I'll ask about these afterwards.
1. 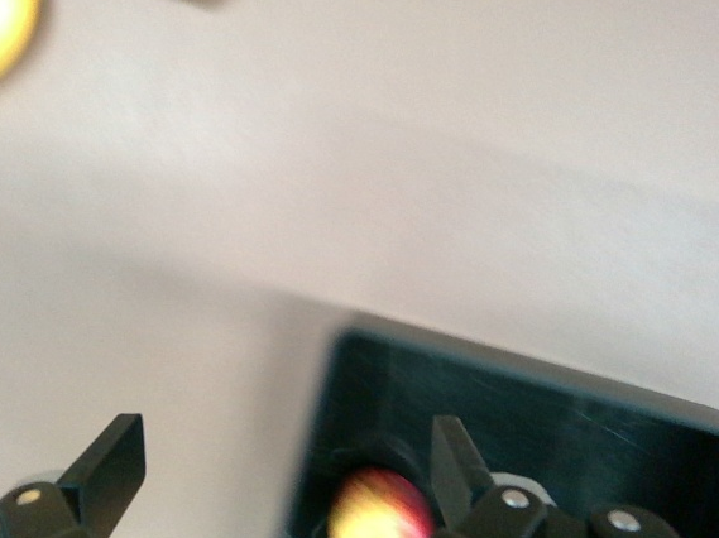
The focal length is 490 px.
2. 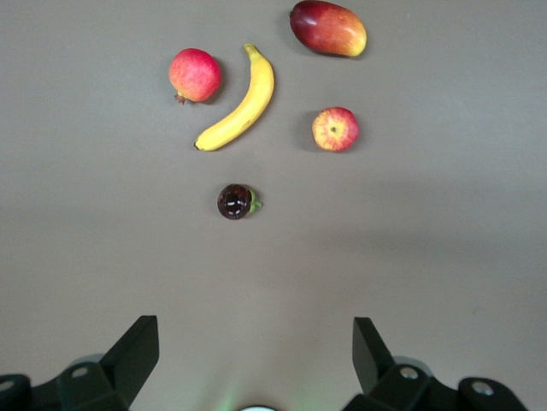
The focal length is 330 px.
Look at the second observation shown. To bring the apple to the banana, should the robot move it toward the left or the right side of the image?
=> Left
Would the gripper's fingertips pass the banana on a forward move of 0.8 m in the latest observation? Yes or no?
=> Yes
